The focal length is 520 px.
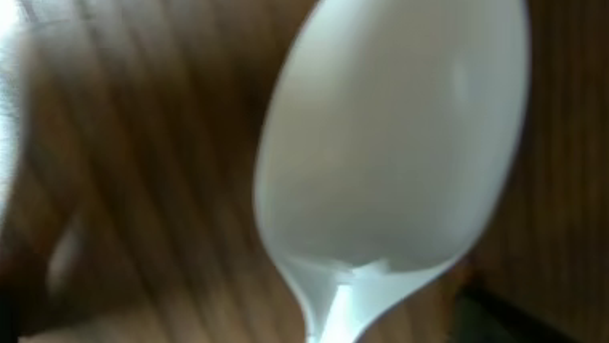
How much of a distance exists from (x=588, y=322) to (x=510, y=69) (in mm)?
60

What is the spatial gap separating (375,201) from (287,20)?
29 mm

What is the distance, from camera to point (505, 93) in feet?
0.25

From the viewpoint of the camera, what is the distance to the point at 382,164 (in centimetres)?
7.7

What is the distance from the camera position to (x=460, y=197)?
0.08 metres

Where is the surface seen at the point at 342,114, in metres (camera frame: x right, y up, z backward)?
(0.005, 0.008, -0.073)

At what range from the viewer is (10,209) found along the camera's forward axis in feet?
0.26

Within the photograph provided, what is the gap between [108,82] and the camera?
0.07 metres

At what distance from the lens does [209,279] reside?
0.302ft

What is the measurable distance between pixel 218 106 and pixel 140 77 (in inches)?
0.48

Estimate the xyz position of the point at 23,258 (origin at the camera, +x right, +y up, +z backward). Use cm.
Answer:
(-4.8, -1.5, -8.5)

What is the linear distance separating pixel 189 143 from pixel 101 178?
15mm

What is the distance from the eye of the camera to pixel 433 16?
6.7cm

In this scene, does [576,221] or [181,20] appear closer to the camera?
[181,20]

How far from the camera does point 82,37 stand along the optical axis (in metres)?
0.07

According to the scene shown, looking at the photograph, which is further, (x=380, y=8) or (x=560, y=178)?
(x=560, y=178)

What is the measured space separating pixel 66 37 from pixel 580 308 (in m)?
0.10

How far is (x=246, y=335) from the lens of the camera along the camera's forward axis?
10.0 cm

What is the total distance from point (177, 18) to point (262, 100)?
1.7 cm

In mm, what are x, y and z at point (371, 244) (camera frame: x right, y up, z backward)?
(10, -11, -83)
